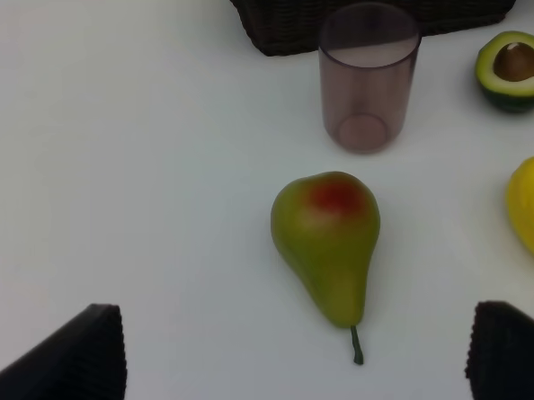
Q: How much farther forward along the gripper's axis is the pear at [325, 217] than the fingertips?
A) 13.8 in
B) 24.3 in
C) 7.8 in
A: C
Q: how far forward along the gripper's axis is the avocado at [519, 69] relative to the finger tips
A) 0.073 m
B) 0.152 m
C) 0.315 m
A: C
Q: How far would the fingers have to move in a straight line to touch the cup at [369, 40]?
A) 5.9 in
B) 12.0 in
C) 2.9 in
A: B
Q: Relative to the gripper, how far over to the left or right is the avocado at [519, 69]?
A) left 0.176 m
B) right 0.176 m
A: B
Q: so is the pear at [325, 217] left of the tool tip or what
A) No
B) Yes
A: A
